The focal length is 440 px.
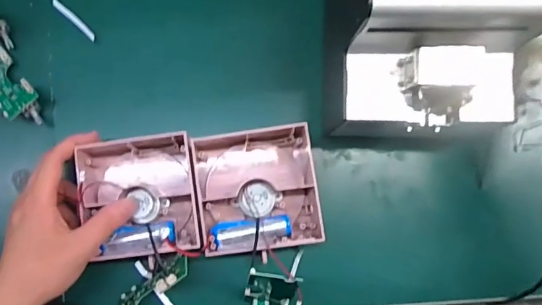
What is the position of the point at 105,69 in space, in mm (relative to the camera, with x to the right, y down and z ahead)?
(-192, -96, 485)

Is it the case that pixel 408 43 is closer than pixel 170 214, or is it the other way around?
pixel 408 43

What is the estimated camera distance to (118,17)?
48.7 cm

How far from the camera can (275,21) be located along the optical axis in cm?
60.7

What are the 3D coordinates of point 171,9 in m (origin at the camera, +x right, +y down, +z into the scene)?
(-0.126, -0.176, 0.534)

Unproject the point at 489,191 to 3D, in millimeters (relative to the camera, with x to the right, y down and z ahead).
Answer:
(206, 39, 460)

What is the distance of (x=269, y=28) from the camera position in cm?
60.9

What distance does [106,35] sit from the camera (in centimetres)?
47.9

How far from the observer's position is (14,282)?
316mm

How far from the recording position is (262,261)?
1.284 ft

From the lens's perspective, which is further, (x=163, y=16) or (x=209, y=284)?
(x=163, y=16)

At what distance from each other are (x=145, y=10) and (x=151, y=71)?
2.83 inches

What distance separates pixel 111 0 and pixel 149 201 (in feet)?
0.825

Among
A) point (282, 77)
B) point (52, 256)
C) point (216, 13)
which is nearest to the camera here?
point (52, 256)

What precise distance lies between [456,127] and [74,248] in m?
0.315

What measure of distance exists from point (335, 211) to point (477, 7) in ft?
0.648

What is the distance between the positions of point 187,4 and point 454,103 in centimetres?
34.5

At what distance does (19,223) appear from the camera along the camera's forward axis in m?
0.329

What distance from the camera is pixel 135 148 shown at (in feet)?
1.274

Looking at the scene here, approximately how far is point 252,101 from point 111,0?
232 millimetres

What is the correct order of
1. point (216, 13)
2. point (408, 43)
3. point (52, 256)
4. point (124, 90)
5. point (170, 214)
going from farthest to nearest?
point (216, 13) > point (124, 90) > point (170, 214) > point (408, 43) > point (52, 256)

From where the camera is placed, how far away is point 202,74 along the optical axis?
22.94 inches

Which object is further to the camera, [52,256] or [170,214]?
[170,214]
